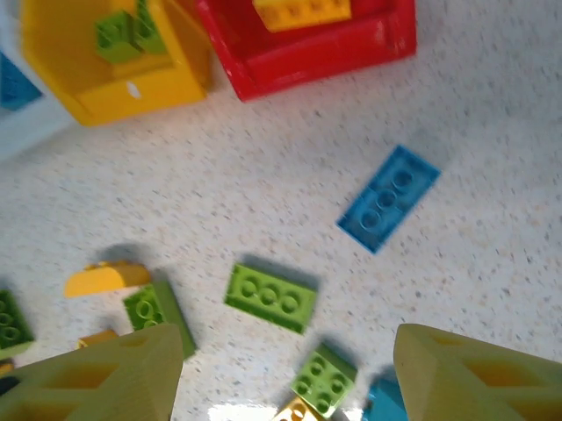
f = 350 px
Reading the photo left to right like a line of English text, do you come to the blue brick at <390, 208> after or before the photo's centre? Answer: After
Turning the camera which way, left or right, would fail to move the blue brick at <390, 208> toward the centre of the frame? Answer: Left
